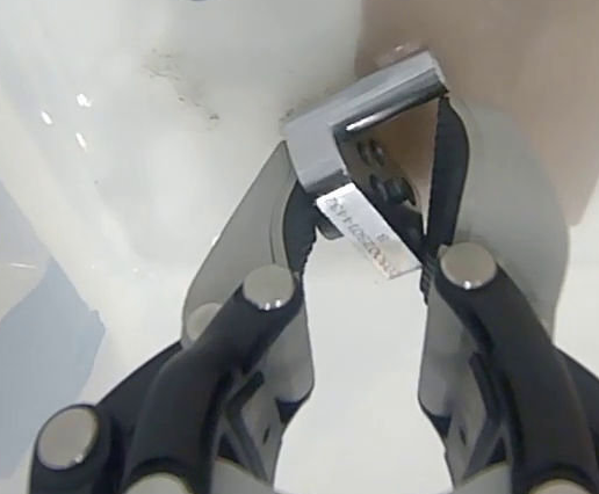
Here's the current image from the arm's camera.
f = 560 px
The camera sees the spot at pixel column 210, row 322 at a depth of 88 millimeters.
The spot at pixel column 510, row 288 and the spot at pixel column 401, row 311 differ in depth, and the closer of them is the spot at pixel column 510, row 288.
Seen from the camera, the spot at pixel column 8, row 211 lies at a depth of 157 millimeters.
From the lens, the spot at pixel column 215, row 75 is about 120 millimeters away.
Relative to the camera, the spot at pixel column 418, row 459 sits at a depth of 281 millimeters.
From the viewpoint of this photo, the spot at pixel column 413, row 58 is 108 millimeters away.
